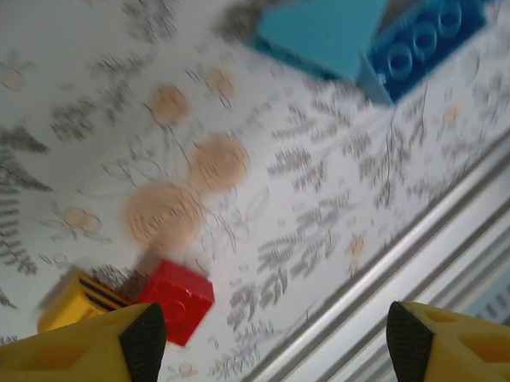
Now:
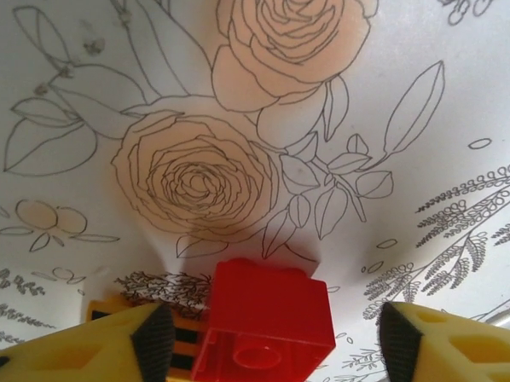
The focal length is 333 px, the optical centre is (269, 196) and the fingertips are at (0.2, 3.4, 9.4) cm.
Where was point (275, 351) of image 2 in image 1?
[183, 307]
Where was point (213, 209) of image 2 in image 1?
[168, 231]
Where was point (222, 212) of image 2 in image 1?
[171, 234]
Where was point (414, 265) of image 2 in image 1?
[255, 284]
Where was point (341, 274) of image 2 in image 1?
[219, 284]
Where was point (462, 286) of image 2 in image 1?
[278, 303]
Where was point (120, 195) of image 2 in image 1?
[126, 215]
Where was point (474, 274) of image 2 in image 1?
[283, 294]
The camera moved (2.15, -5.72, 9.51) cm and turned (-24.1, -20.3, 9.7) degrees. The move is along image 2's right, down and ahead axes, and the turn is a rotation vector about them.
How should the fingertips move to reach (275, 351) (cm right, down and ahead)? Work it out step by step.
In image 1: (183, 307)
Lens distortion: small
Corrected for the turn = (183, 307) rotated by (24.1, 20.3, -9.7) degrees = (312, 164)
Disparity in y = 164 - 351 = -187 px
Pixels from centre = 164 - 196 = -32 px
Depth = (focal length × move down - pixels from centre × move ahead) / disparity = (333 × (-5.72) - (-32) × 9.51) / (-187) = (-1904.76 - (-304.32)) / (-187) = -1600.44 / (-187) = 8.6 cm
Right of the camera = (x - centre x) × depth / focal length = (275 - 269) × 8.6 / 333 = 0.2 cm
Down from the camera = (y - centre y) × depth / focal length = (351 - 196) × 8.6 / 333 = 4.0 cm
Offset = (right, down, depth) - fingertips = (0.2, 4.0, 8.6) - (0.2, 3.4, 9.4) = (0.0, 0.6, -0.8) cm
Between the fingers? yes
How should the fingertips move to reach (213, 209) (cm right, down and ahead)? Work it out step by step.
In image 1: (168, 231)
Lens distortion: small
Corrected for the turn = (168, 231) rotated by (24.1, 20.3, -9.7) degrees = (284, 95)
Disparity in y = 95 - 209 = -114 px
Pixels from centre = 95 - 196 = -101 px
Depth = (focal length × move down - pixels from centre × move ahead) / disparity = (333 × (-5.72) - (-101) × 9.51) / (-114) = (-1904.76 - (-960.51)) / (-114) = -944.25 / (-114) = 8.3 cm
Right of the camera = (x - centre x) × depth / focal length = (213 - 269) × 8.3 / 333 = -1.4 cm
Down from the camera = (y - centre y) × depth / focal length = (209 - 196) × 8.3 / 333 = 0.3 cm
Offset = (right, down, depth) - fingertips = (-1.4, 0.3, 8.3) - (0.2, 3.4, 9.4) = (-1.6, -3.1, -1.1) cm
Between the fingers? no
